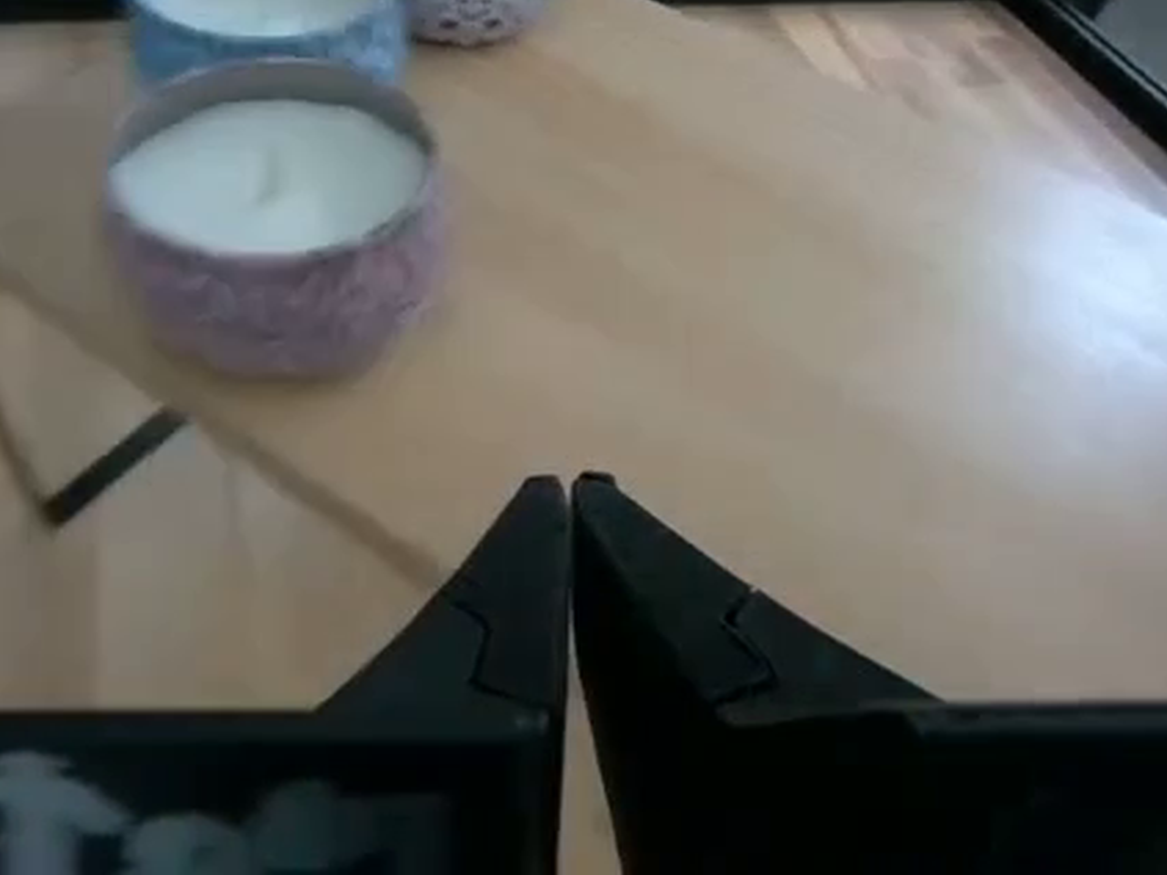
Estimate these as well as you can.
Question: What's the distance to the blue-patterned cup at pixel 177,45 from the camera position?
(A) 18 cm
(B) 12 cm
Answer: (A) 18 cm

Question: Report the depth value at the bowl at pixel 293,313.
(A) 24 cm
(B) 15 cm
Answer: (B) 15 cm

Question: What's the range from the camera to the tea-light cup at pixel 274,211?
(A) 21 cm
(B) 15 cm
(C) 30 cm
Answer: (B) 15 cm

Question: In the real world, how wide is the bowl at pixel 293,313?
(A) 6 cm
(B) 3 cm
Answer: (A) 6 cm

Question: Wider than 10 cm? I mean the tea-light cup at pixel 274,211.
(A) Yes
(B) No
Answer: (B) No

